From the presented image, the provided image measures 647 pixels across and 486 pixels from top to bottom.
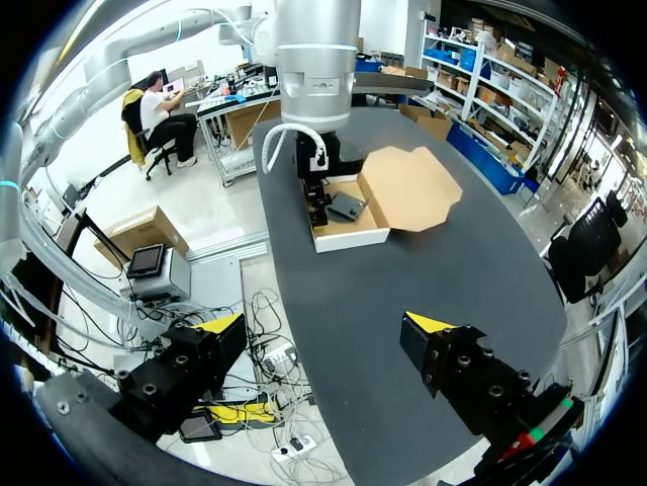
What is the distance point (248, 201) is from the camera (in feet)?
5.049

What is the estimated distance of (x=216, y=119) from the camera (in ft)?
6.736

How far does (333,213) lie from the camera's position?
448 millimetres

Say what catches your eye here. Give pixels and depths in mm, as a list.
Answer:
- table (404,274): 375 mm
- box (350,237): 388 mm
- phone stand (348,207): 442 mm

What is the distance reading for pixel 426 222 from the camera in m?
0.374

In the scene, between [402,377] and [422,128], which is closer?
[402,377]

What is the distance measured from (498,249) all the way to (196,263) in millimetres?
1447

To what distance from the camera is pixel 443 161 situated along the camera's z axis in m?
0.612

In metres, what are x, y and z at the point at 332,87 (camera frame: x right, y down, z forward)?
(0.008, -0.193, 0.213)

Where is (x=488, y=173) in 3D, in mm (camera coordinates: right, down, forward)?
(1875, -801, 1820)

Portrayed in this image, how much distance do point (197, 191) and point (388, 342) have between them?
76.42 inches

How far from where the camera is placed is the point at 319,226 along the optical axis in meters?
0.429

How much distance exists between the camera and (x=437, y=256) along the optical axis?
0.397 meters

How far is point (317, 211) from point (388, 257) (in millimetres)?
160

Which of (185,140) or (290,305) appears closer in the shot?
(290,305)

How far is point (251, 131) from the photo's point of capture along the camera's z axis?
149.3 centimetres

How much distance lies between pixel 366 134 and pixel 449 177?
0.406m
